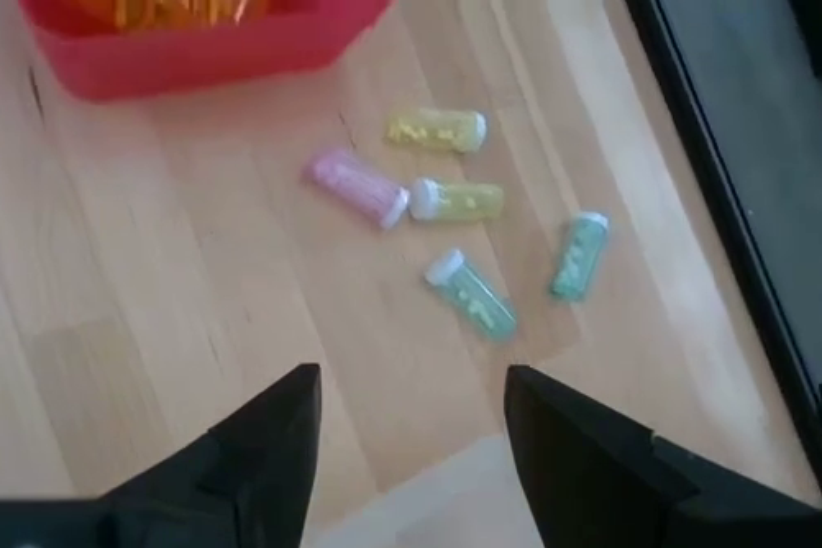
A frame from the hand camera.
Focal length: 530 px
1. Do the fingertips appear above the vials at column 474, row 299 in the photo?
No
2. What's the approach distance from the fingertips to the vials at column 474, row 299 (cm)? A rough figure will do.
22 centimetres
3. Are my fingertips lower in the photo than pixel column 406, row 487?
No
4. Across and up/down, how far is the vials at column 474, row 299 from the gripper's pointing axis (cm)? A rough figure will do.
Right by 6 centimetres / down by 6 centimetres
